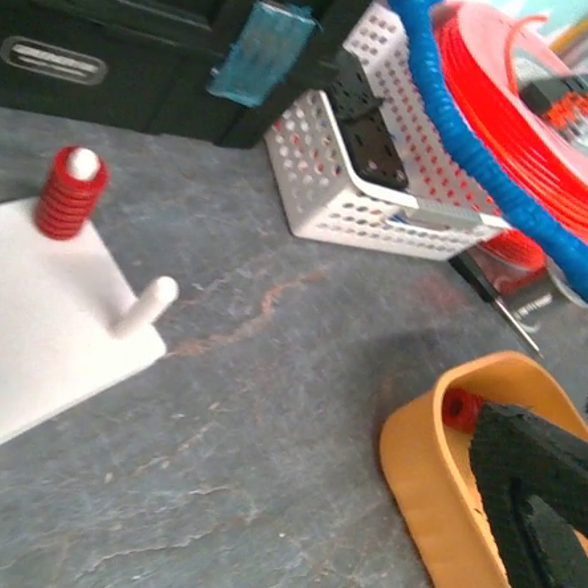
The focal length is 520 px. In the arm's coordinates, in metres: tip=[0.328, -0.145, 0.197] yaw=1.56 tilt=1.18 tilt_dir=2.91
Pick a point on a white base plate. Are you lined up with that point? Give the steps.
White base plate: at (0, 309)
Spot straight below the gripper: (38, 586)
Error right in the image: about -0.050 m
Error up in the image: about 0.118 m
Image right, in the arm's axes = (cos(yaw), sin(yaw)) = (cos(1.56), sin(1.56)) = (0.011, 1.000)
Image up, in the arm's axes = (-sin(yaw), cos(yaw)) = (-1.000, 0.011)
Move = error right * image right + error up * image up = -0.050 * (0.011, 1.000) + 0.118 * (-1.000, 0.011) = (-0.119, -0.049) m
Target = tip + move = (0.328, -0.145) + (-0.119, -0.049) = (0.209, -0.194) m
Length of the move = sqrt((-0.119)^2 + (-0.049)^2) = 0.129 m
Lined up (within 0.02 m)? 0.129 >= 0.02, so no
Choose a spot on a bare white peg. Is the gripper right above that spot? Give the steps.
Bare white peg: at (159, 295)
Spot straight below the gripper: (38, 586)
Error right in the image: about 0.017 m
Error up in the image: about 0.114 m
Image right, in the arm's axes = (cos(yaw), sin(yaw)) = (cos(1.56), sin(1.56)) = (0.011, 1.000)
Image up, in the arm's axes = (-sin(yaw), cos(yaw)) = (-1.000, 0.011)
Move = error right * image right + error up * image up = 0.017 * (0.011, 1.000) + 0.114 * (-1.000, 0.011) = (-0.114, 0.018) m
Target = tip + move = (0.328, -0.145) + (-0.114, 0.018) = (0.214, -0.127) m
Length of the move = sqrt((-0.114)^2 + 0.018^2) = 0.115 m
Lined up (within 0.02 m)? 0.115 >= 0.02, so no
